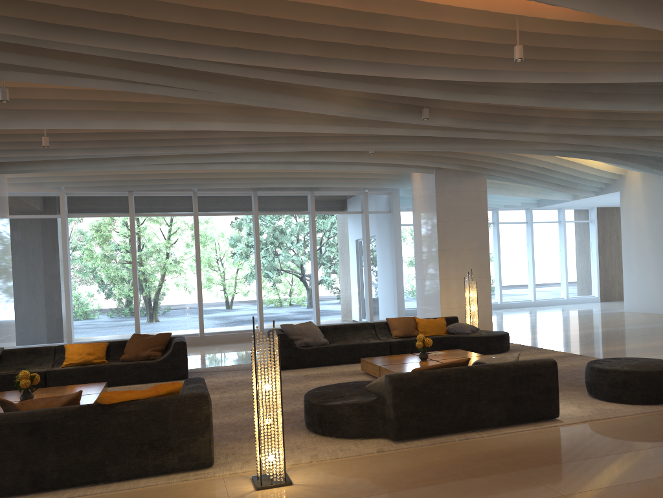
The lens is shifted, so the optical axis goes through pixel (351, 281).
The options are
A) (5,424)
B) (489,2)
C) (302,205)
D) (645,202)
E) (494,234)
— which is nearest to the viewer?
(5,424)

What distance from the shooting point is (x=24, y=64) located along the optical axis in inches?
207

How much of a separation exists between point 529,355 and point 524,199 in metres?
11.9

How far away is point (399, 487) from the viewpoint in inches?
153

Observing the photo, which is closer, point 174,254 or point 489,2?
point 489,2

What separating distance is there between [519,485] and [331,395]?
2.07m

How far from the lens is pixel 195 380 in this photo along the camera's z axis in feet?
16.5

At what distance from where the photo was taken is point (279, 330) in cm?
954

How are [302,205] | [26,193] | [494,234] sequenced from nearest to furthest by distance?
[26,193]
[302,205]
[494,234]

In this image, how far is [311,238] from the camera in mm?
14073

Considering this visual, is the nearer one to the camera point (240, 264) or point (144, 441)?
point (144, 441)

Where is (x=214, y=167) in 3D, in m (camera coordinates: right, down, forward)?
(-2.52, -2.11, 10.58)

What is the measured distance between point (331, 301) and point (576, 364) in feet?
23.5

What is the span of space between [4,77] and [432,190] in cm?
850

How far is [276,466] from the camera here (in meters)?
4.42

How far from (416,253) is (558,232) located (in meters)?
9.76

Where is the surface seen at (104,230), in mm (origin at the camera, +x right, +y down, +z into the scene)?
(-5476, -1145, 12740)

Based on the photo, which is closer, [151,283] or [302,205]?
[151,283]

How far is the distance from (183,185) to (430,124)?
663 cm

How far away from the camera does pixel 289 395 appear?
7.04m

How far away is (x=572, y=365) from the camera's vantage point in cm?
820

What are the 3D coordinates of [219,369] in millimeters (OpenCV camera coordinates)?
(-2135, 1414, 9270)

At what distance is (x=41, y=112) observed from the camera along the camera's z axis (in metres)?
7.22
